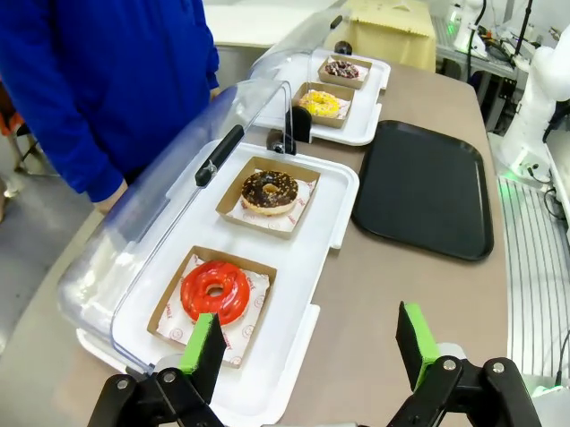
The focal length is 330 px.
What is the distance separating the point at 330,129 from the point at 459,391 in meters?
0.643

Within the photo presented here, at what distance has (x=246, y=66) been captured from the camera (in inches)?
46.82

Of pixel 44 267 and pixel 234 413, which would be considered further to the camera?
pixel 44 267

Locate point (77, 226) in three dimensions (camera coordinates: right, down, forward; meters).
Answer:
(-1.159, 0.067, 1.561)

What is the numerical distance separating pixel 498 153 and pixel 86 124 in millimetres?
1120

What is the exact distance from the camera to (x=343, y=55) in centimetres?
90.8

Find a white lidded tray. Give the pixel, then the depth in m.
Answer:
(312, 258), 0.473 m

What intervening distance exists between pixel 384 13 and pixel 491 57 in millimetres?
550

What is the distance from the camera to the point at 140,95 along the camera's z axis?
0.543 meters

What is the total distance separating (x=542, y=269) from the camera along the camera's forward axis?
1.960 ft

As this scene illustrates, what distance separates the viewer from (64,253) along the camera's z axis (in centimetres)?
143.6

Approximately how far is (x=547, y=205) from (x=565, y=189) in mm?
82

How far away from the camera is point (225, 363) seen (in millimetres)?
366

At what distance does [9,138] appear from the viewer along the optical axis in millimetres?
1713

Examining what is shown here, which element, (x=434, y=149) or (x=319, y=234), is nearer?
(x=319, y=234)

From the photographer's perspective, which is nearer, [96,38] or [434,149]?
[96,38]

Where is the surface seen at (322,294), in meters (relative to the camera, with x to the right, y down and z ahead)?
(0.052, 0.114, 0.441)

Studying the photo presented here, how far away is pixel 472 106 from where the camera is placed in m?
0.809
